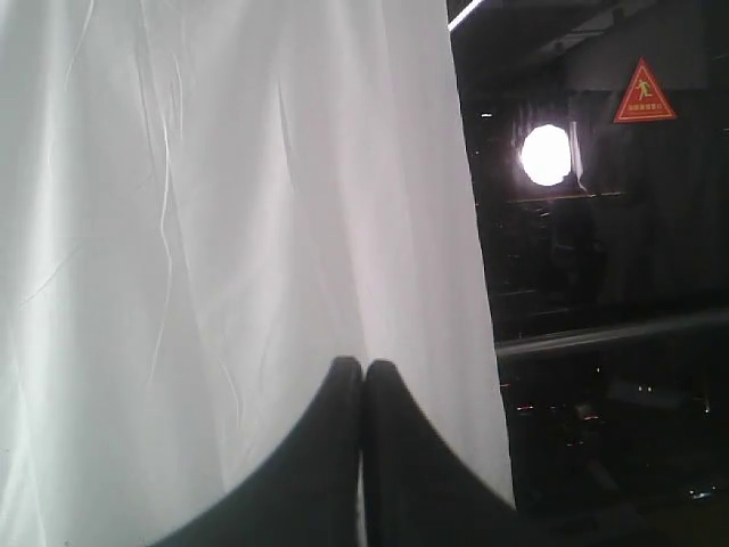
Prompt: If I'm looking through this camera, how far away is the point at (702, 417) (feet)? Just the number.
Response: 7.6

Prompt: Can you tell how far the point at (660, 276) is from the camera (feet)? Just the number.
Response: 7.1

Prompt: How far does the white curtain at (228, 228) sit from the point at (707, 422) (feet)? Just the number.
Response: 7.6

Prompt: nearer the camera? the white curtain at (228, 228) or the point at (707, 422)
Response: white curtain at (228, 228)

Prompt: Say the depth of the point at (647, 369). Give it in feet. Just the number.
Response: 7.5

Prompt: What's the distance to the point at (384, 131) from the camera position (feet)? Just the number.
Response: 2.4

